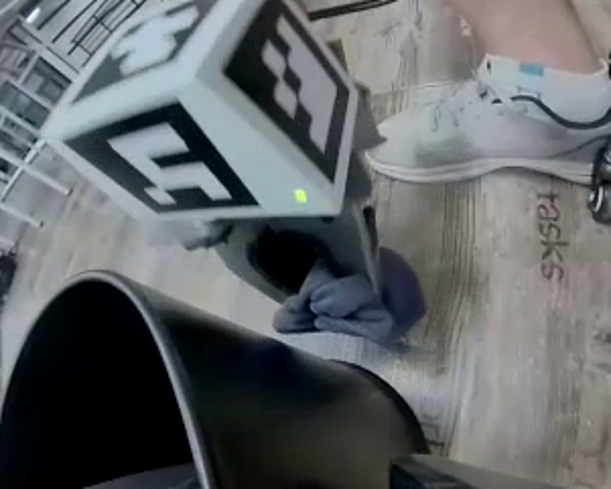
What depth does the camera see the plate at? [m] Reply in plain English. I can't spot any plate.
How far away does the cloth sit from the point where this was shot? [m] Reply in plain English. Looks like 0.164 m.
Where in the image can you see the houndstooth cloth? I can't see the houndstooth cloth here.
